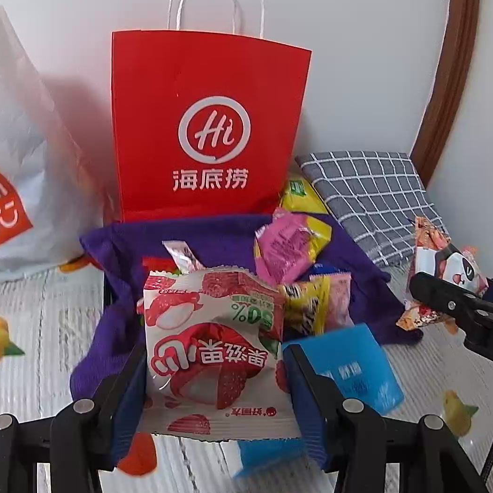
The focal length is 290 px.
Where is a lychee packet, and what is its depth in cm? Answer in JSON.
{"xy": [213, 324], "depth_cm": 10.9}
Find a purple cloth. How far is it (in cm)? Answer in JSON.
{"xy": [223, 239], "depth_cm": 38.8}
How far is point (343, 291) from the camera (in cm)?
31.2
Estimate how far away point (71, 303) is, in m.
0.30
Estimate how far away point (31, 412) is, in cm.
20.4
